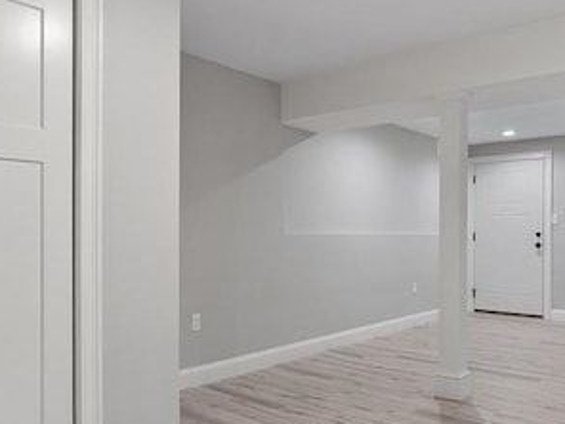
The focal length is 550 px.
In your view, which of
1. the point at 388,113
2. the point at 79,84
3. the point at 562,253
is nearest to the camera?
the point at 79,84

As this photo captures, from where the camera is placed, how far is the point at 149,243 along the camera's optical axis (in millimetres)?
2428

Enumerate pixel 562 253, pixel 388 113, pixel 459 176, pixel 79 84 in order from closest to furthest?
pixel 79 84
pixel 459 176
pixel 388 113
pixel 562 253

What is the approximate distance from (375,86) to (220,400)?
2.43m

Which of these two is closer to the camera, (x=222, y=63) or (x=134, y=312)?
(x=134, y=312)

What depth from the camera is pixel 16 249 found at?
6.76 feet

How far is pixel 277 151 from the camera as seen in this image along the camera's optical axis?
467 cm

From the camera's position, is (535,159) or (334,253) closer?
(334,253)

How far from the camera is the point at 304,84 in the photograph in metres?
4.48

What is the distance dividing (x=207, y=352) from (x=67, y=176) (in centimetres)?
219

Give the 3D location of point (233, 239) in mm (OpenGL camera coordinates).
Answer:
(-371, -222, -4281)

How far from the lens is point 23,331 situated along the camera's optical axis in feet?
6.78

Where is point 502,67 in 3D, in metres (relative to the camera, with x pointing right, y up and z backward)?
(1.34, 0.87, -3.27)

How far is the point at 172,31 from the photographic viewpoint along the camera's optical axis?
2538mm

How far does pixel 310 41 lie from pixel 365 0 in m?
0.68

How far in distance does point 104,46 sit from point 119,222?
0.72m

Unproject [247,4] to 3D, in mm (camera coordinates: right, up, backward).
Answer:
(-187, 1139, -3069)

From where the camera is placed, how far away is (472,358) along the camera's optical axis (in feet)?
15.3

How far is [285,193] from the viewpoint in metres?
4.76

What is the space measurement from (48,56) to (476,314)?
6366 mm

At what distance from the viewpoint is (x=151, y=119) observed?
2.44 metres

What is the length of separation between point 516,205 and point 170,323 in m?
5.81

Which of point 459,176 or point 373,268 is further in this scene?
point 373,268
